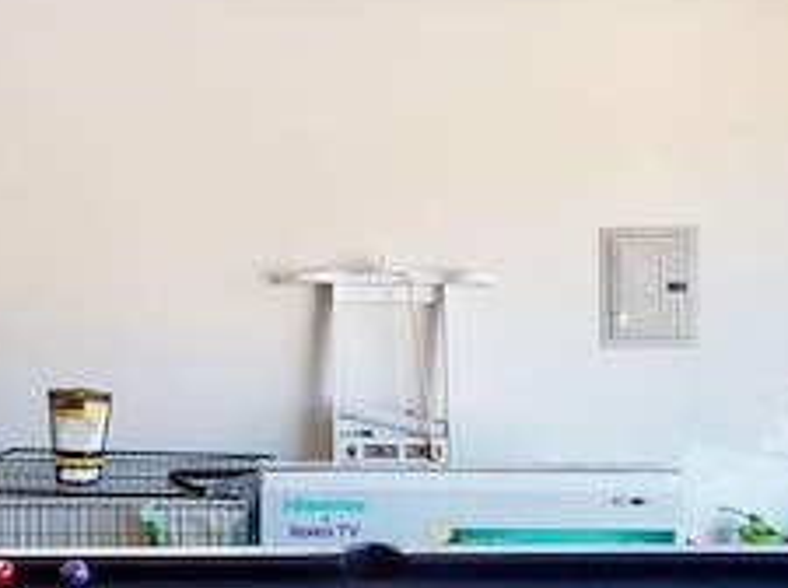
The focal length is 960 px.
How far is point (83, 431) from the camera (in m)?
3.219
